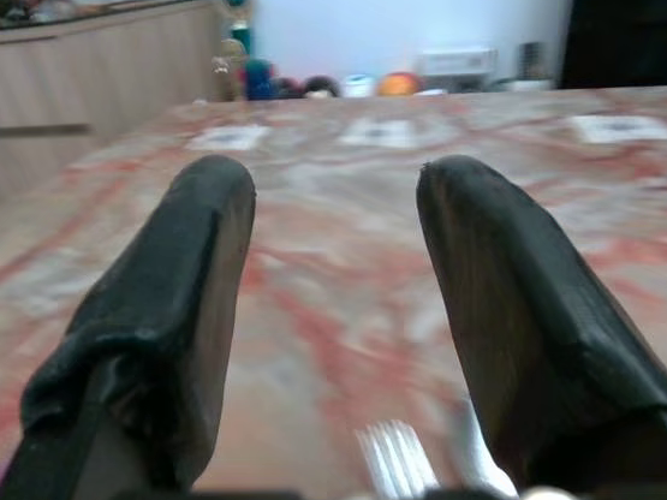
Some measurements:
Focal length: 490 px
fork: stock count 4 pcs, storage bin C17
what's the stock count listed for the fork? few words 4 pcs
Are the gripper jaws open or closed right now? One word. Open
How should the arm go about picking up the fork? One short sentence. Line the jaws up across its narrow part, come down slowly and close gently without scraping the surface.
Ranking pixel x=208, y=216 and pixel x=57, y=243 by distance from the camera, which comes out farther? Pixel x=57, y=243.
How far does the fork tines located at x=393, y=457 sit from pixel x=232, y=143 (centimetres)? Approx. 56.1 centimeters.
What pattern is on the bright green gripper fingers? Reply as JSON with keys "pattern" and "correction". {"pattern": null, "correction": "the gripper fingers are black, not bright green, and no pattern is visible on them"}
Is it the case that pixel x=112, y=100 is closer to the camera than pixel x=232, y=143? No.
Depth of the fork tines located at x=393, y=457 from the viewer (centimetres)? Approx. 23.5 centimeters.
